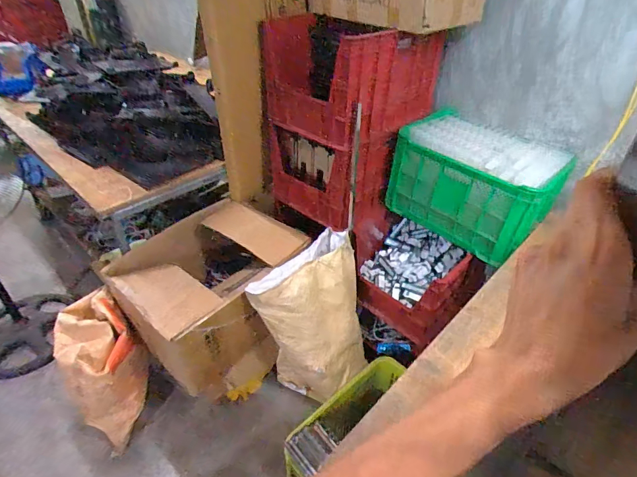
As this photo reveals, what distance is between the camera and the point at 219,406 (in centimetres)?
149.1

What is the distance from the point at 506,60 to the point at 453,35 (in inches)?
8.01

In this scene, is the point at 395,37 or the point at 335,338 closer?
the point at 395,37

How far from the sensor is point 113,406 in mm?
1383

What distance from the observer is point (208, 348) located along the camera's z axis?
4.377ft

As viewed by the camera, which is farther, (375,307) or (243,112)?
(375,307)

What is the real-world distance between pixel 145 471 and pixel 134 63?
1675 mm

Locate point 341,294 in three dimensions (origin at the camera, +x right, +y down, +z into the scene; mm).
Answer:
(80, 197, 1377)

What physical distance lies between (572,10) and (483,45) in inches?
10.55

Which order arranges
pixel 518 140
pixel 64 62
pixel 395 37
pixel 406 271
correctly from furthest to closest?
pixel 64 62 → pixel 406 271 → pixel 518 140 → pixel 395 37

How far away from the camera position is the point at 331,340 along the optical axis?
1.396m

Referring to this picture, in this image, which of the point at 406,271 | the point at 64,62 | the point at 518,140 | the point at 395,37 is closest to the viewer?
the point at 395,37

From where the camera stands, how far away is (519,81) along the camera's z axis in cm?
132.2

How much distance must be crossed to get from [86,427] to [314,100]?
1395 millimetres

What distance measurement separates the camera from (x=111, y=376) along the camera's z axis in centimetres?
134.8

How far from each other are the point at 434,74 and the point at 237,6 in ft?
2.362

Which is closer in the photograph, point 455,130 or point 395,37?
point 395,37

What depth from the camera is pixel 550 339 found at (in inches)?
9.31

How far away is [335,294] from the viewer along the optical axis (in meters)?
1.359

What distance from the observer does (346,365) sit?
1472 millimetres

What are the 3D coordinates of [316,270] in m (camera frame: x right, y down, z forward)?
(-0.006, 0.107, 1.319)

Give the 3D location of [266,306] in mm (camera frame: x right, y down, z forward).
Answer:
(-168, 219, 1265)

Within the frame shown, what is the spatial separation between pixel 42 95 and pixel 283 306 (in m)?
1.449
